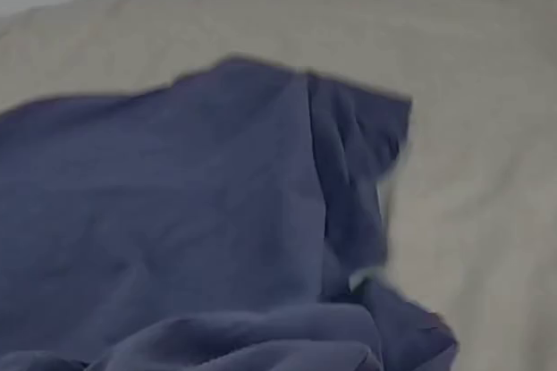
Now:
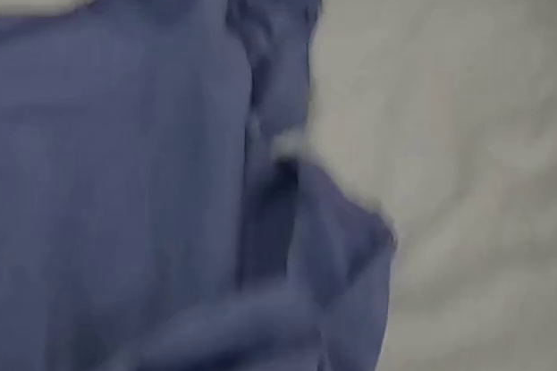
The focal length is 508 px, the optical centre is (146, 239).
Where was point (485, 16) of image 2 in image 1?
out of view
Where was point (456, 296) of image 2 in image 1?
out of view
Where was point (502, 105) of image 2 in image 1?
out of view
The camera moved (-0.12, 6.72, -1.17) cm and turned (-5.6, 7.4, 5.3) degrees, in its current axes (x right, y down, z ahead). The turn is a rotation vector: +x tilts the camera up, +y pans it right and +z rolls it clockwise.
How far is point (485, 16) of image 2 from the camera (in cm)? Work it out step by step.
Match in image 1: out of view, so can't triangulate
Depth by eye ≈ 34.3 cm
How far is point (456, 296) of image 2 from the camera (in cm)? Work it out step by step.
Match in image 1: out of view, so can't triangulate
Depth by eye ≈ 20.9 cm
